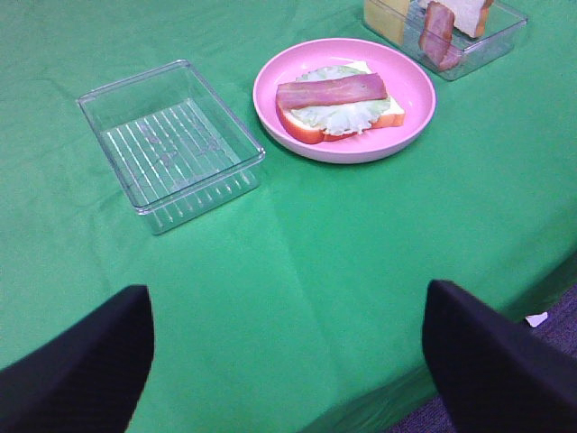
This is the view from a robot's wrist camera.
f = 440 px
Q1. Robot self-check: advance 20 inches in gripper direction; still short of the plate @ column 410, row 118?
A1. No

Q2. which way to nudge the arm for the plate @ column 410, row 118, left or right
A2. Should be right.

